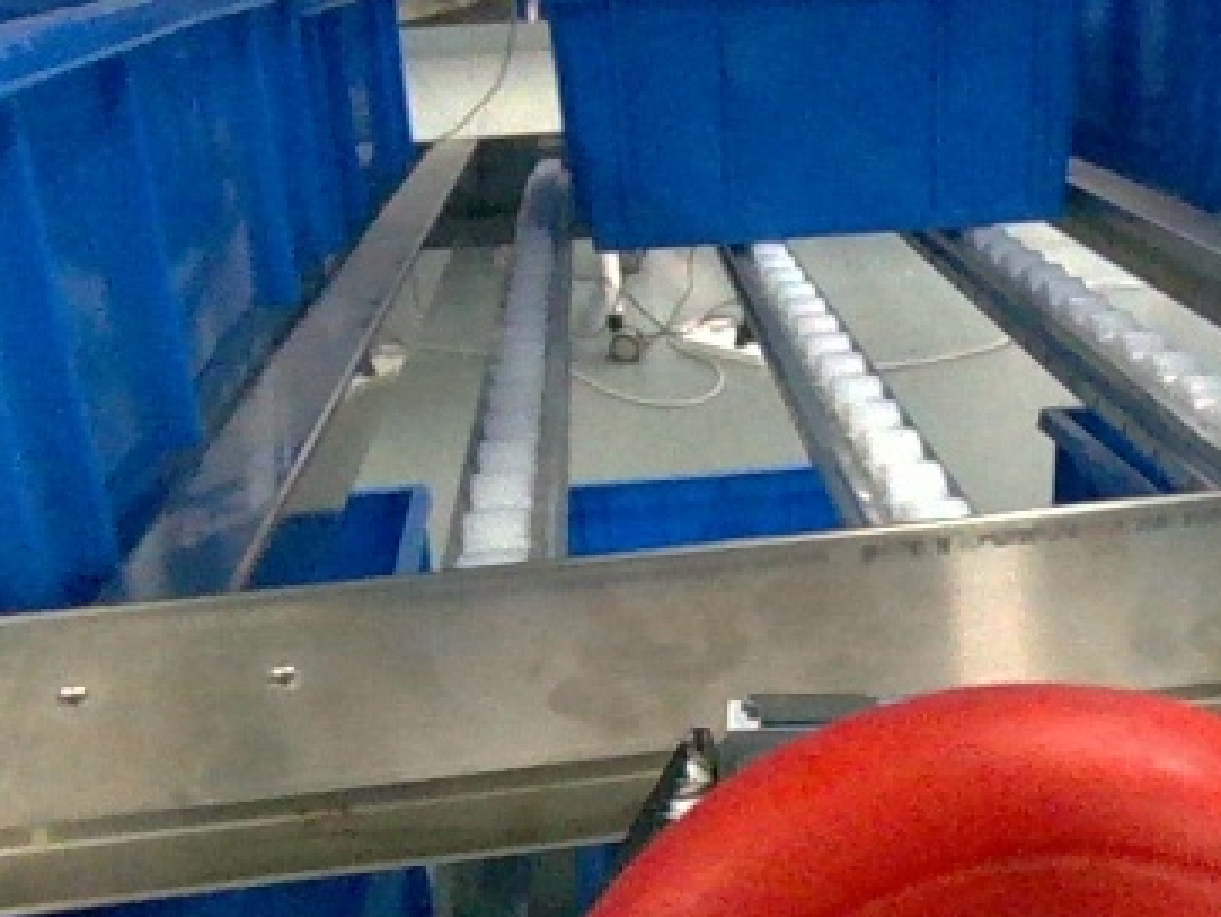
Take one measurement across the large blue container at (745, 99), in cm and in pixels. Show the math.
Actual size ≈ 32.2 cm
Endpoints: (566, 111), (1072, 79)
Size in pixels = √((1072 − 566)² + (111 − 79)²) = 507 px
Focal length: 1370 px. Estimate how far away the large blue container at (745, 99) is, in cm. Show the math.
Depth = focal length × actual size / size in pixels = 1370 × 32.2 / 507 = 87.0 cm
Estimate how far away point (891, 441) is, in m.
0.54
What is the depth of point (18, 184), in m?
0.37
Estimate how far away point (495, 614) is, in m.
0.39
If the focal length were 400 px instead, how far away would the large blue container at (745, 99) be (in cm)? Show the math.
Depth = focal length × actual size / size in pixels = 400 × 32.2 / 507 = 25.4 cm
